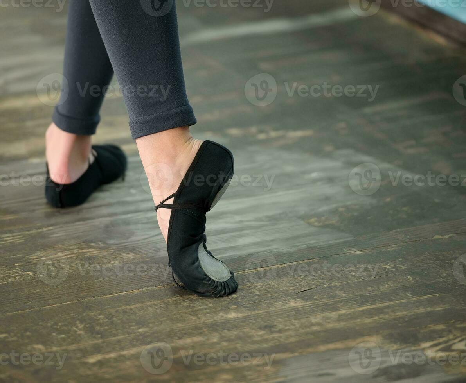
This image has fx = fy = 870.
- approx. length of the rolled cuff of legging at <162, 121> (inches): 3.3
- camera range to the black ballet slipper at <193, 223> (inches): 44.4
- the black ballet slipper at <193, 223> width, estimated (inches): 2.6
